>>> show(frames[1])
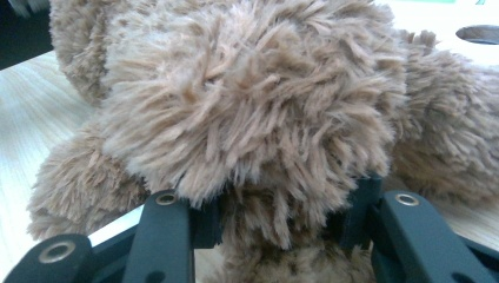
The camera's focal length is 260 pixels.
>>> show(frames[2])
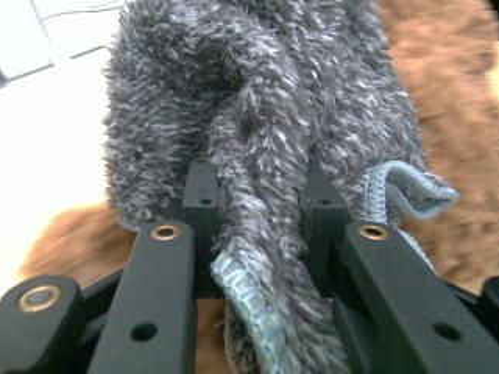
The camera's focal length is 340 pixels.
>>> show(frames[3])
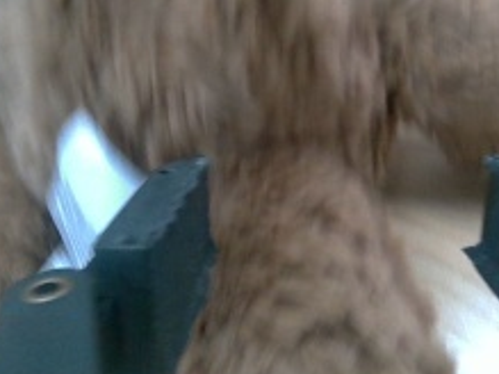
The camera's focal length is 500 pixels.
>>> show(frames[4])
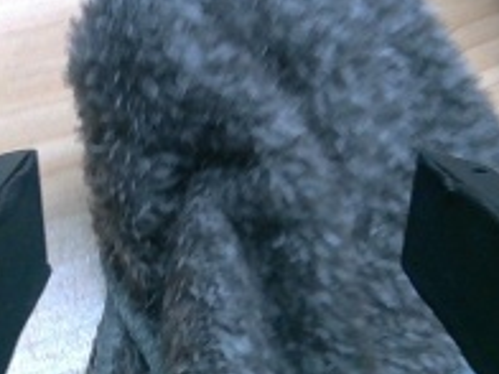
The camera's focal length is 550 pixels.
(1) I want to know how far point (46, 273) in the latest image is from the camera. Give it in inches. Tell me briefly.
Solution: Approximately 4.3 inches.
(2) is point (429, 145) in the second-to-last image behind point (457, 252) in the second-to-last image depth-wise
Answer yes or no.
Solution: Yes.
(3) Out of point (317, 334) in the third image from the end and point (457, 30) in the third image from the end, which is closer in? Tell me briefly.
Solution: It looks like point (317, 334) in the third image from the end is nearer.
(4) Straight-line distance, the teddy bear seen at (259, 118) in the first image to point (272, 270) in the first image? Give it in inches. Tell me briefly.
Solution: My estimate is 1.9 inches.
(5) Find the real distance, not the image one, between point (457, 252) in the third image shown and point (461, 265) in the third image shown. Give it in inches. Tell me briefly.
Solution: About 0.2 inches.
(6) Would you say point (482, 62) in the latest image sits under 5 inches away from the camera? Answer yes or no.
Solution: No.
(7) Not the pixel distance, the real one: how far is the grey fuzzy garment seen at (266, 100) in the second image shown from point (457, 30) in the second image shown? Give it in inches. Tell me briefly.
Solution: About 7.5 inches.
